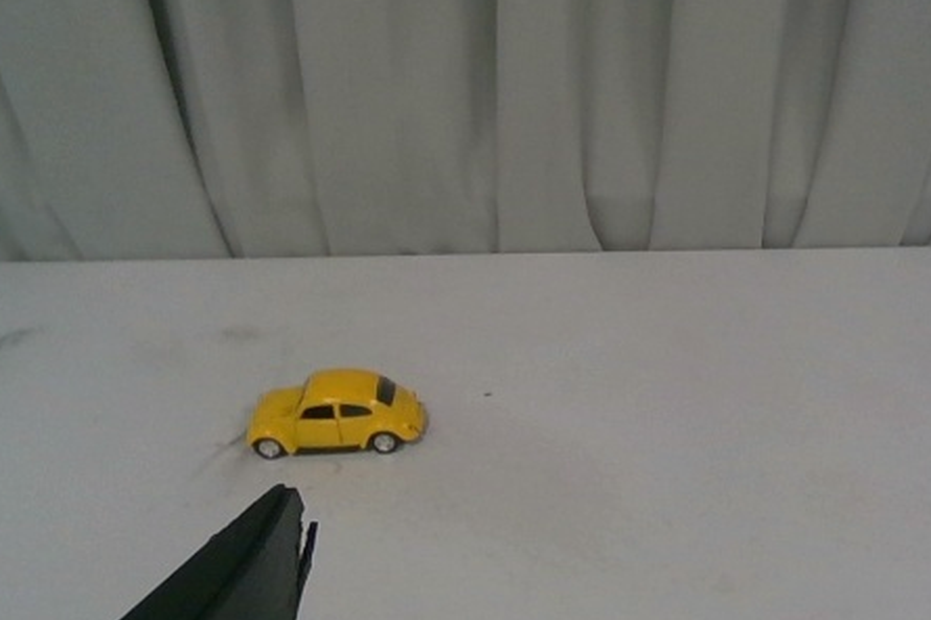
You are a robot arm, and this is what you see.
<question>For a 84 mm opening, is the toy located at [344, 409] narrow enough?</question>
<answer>Yes</answer>
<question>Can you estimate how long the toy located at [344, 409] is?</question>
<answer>Approx. 99 mm</answer>
